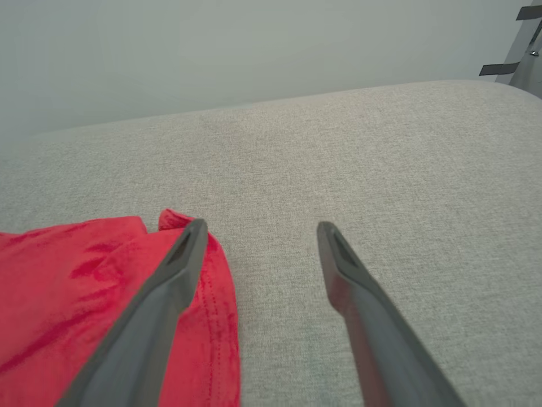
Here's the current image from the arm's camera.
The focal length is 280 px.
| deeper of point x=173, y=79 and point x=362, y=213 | Point x=173, y=79. |
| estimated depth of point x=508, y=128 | 265 mm. |
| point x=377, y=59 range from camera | 459 mm. |
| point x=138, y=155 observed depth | 265 mm. |
